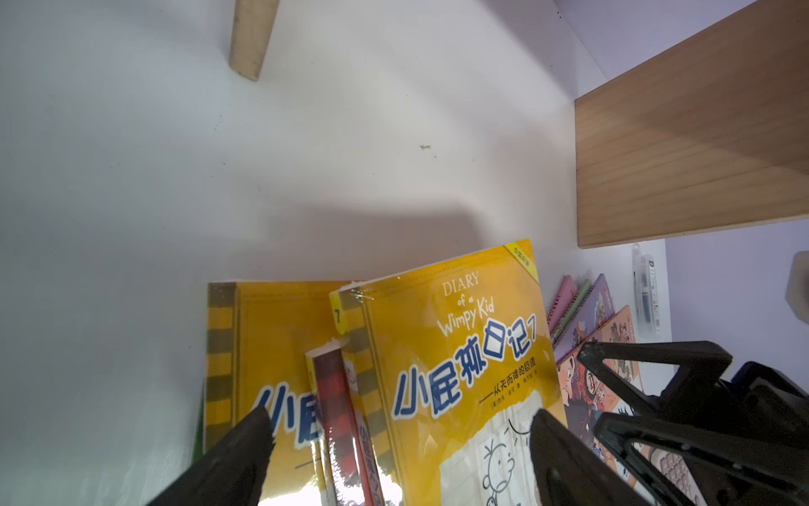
Q1. How far would my fingertips travel in a straight line to get to the yellow book @ [448, 352]?
A1. ~0.054 m.

